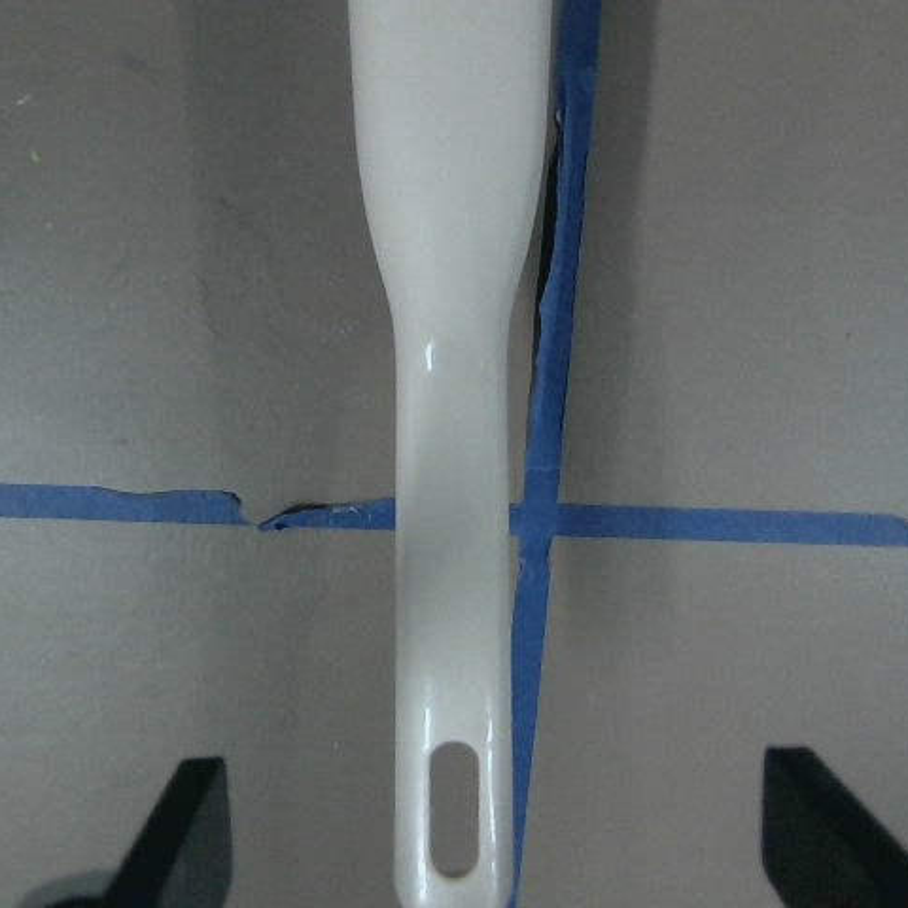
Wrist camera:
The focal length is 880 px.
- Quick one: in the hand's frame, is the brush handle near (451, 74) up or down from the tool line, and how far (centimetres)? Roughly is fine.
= 13 up
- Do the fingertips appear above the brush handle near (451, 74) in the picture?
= no
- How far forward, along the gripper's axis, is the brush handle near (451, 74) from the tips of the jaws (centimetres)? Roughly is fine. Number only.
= 2
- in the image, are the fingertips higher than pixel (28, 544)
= no
